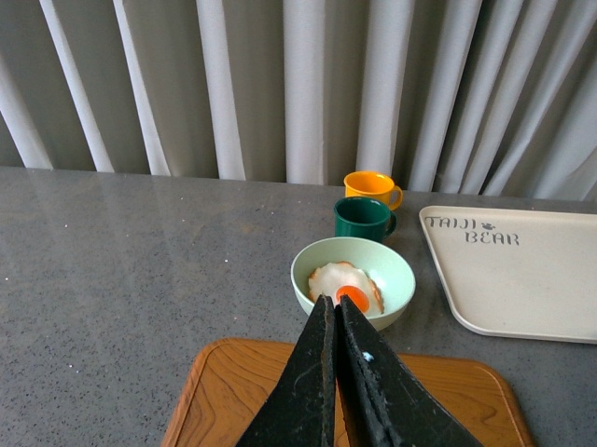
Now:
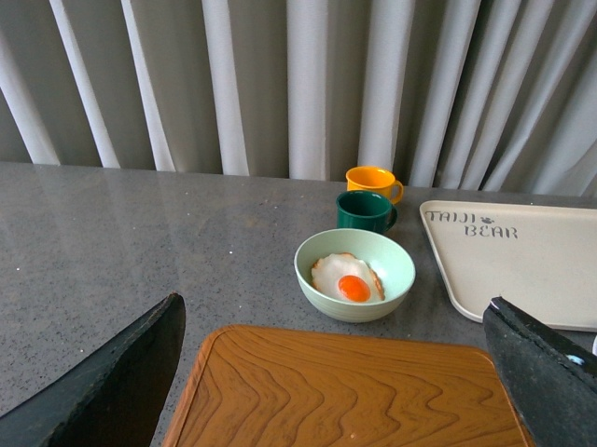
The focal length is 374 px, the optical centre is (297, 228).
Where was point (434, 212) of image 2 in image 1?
[434, 218]
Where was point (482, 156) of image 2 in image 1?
[483, 161]
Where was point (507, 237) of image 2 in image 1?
[509, 243]
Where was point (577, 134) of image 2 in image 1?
[580, 138]
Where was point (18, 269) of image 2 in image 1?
[6, 279]
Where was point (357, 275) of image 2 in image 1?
[356, 285]
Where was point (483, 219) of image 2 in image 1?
[484, 225]
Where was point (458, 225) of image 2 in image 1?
[458, 232]
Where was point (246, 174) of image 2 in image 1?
[243, 178]
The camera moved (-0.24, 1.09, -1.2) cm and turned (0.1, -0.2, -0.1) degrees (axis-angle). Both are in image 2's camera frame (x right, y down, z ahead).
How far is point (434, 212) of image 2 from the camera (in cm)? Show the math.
Match in image 1: (434, 218)
Lens distortion: small
Without the rotation = (434, 218) rotated by (-0.1, 0.2, 0.1) degrees = (435, 219)
Shift in y = 219 − 212 = 7 px, too small to triangulate
Depth by eye ≈ 60.2 cm
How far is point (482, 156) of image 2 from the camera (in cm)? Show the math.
Match in image 1: (483, 161)
Lens distortion: small
Without the rotation = (483, 161) rotated by (-0.1, 0.2, 0.1) degrees = (485, 162)
Shift in y = 162 − 156 = 6 px, too small to triangulate
Depth by eye ≈ 64.3 cm
